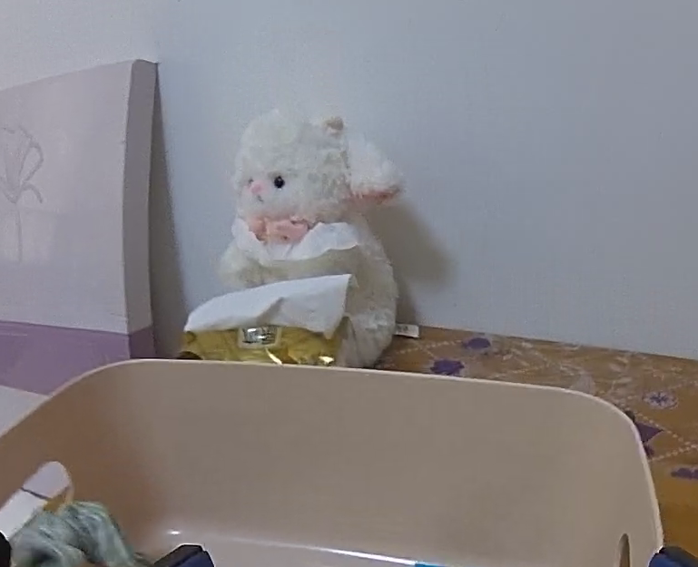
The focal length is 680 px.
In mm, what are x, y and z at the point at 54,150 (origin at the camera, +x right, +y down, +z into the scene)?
(-347, -165, 735)

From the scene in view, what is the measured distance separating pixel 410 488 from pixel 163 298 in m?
0.54

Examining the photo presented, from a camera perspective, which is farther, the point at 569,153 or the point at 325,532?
the point at 569,153

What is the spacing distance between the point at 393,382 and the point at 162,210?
51.6 cm

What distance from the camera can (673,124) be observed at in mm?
519

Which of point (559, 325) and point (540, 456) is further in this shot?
point (559, 325)

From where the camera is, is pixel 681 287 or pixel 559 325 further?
pixel 559 325

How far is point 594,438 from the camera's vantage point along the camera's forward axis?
0.959 ft

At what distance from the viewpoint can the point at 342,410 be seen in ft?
1.12

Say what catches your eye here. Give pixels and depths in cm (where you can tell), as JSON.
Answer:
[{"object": "green checked scrunchie", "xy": [78, 539]}, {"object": "beige plastic bin", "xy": [353, 394], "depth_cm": 33.8}, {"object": "white plush lamb", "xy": [309, 229], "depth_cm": 57.4}]

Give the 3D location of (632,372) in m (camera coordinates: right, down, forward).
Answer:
(0.249, 0.074, 0.557)

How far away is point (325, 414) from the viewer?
13.60 inches

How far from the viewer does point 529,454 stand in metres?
0.32

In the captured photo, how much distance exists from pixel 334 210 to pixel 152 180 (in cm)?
29.3

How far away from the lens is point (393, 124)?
62.5 cm

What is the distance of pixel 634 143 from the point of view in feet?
1.77

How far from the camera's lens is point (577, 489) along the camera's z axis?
30.4cm

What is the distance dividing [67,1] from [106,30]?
0.08m
